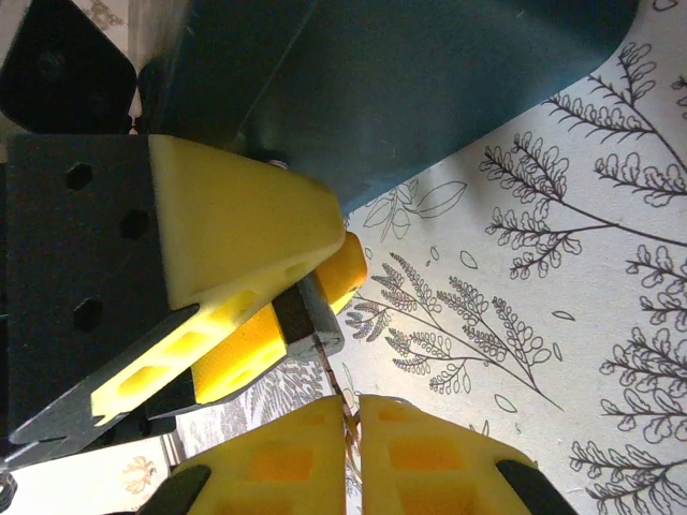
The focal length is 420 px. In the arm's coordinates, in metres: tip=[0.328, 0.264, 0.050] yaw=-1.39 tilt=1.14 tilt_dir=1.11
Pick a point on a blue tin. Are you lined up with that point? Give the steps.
Blue tin: at (408, 86)
Spot straight below the gripper: (469, 398)
Error right in the image ≈ 0.023 m, after correcting for the viewing angle (in raw pixels, the point is left of the landing spot)
Error up in the image ≈ 0.067 m
Image right, in the arm's axes = (cos(yaw), sin(yaw)) = (cos(-1.39), sin(-1.39)) = (0.180, -0.984)
Image up, in the arm's axes = (-sin(yaw), cos(yaw)) = (0.984, 0.180)
Move = error right × image right + error up × image up = 0.023 × (0.180, -0.984) + 0.067 × (0.984, 0.180) = (0.070, -0.011) m
Target = tip + move = (0.328, 0.264) + (0.070, -0.011) = (0.398, 0.253) m
Distance to move = √(0.070² + (-0.011)²) = 0.071 m
Lined up (within 0.02 m)? 0.071 ≥ 0.02, so no
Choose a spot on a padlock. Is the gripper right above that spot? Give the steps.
Padlock: at (319, 329)
Spot straight below the gripper: (469, 398)
Error right in the image ≈ -0.001 m
Error up in the image ≈ 0.019 m
Image right, in the arm's axes = (cos(yaw), sin(yaw)) = (cos(-1.39), sin(-1.39)) = (0.180, -0.984)
Image up, in the arm's axes = (-sin(yaw), cos(yaw)) = (0.984, 0.180)
Move = error right × image right + error up × image up = -0.001 × (0.180, -0.984) + 0.019 × (0.984, 0.180) = (0.019, 0.004) m
Target = tip + move = (0.328, 0.264) + (0.019, 0.004) = (0.347, 0.268) m
Distance to move = √(0.019² + 0.004²) = 0.019 m
Lined up (within 0.02 m)? 0.019 < 0.02, so yes
